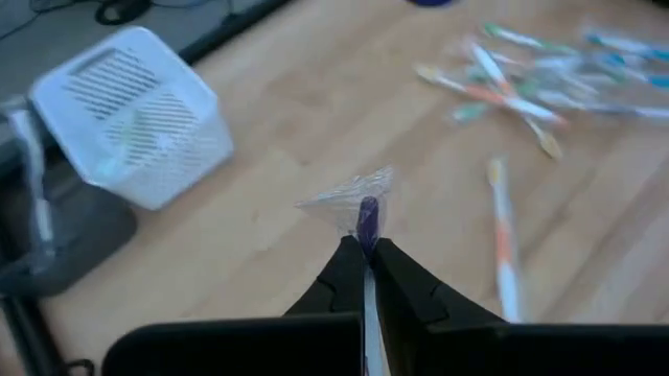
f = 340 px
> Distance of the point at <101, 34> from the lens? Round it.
1.88 m
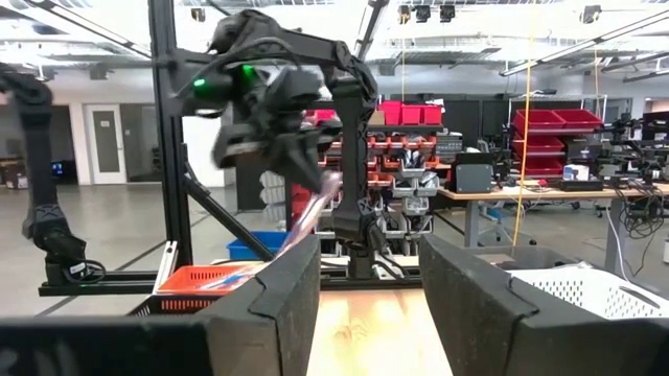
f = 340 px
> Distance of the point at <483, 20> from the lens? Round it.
4.14 m
